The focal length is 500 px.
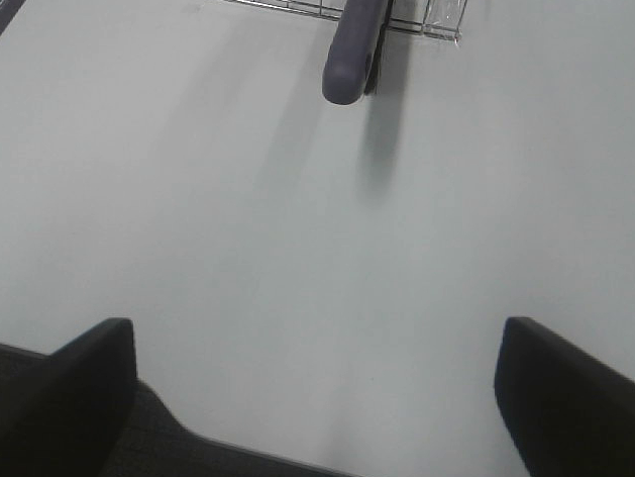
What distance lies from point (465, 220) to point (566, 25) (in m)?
0.311

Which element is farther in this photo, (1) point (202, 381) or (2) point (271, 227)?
(2) point (271, 227)

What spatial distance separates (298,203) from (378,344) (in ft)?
0.420

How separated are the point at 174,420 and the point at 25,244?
0.170 meters

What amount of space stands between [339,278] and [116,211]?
0.177 meters

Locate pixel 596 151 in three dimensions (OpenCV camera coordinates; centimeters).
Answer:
(25.4, -8.0, 46.2)

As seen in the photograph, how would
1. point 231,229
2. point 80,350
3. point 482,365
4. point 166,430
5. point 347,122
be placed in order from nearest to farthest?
point 80,350 → point 166,430 → point 482,365 → point 231,229 → point 347,122

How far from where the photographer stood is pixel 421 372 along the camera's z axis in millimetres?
340

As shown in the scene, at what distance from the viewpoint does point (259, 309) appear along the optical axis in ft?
1.162

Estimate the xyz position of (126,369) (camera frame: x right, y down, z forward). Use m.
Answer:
(-0.042, 0.029, 0.114)

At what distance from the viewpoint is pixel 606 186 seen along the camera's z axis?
44.0cm

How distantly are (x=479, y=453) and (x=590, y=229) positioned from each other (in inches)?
8.21

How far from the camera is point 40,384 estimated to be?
0.086m

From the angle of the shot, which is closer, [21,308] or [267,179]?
[21,308]

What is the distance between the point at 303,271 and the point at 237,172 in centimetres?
10.6

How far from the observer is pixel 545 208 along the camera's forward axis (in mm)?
422

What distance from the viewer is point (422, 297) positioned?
36.9 cm

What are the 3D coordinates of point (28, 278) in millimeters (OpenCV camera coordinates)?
(-199, 27, 353)

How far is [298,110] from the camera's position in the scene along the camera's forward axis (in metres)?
0.459

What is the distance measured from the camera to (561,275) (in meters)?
0.389

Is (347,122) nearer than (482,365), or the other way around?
(482,365)

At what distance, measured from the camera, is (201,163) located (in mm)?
417

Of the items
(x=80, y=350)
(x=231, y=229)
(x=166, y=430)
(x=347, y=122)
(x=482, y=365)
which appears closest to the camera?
(x=80, y=350)
